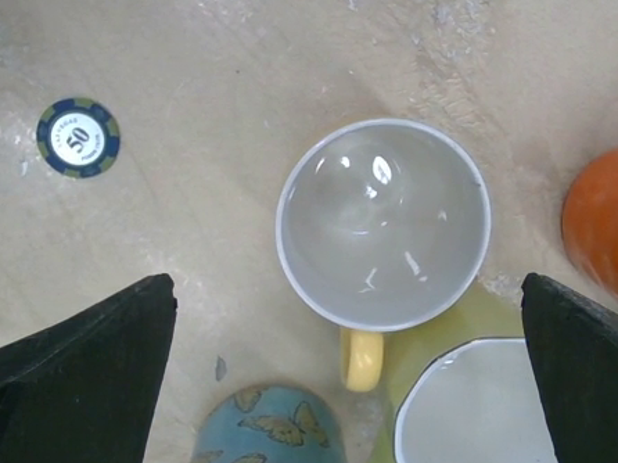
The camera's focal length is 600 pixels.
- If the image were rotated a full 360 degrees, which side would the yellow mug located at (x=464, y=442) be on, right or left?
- right
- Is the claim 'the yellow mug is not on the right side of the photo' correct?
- no
